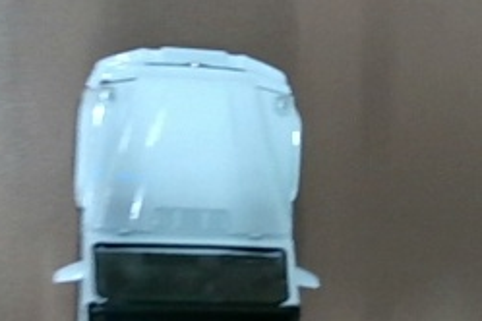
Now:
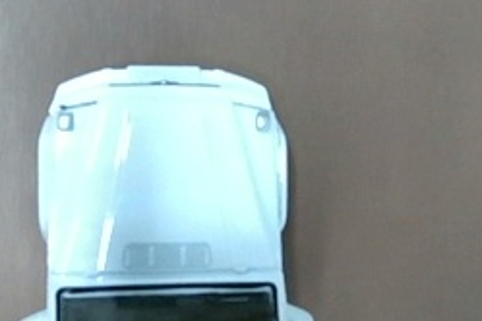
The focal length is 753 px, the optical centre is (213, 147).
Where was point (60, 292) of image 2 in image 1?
moved
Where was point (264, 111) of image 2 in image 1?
moved
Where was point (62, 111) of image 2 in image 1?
moved
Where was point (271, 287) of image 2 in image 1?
moved
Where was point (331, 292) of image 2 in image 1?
out of view
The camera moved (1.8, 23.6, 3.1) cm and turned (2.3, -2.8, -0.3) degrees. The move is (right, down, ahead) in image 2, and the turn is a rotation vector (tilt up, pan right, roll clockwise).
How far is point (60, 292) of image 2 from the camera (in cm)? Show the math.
In image 1: it moved, so can't triangulate
Depth ≈ 13.8 cm
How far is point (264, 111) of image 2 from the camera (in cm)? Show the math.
In image 1: it moved, so can't triangulate
Depth ≈ 15.7 cm
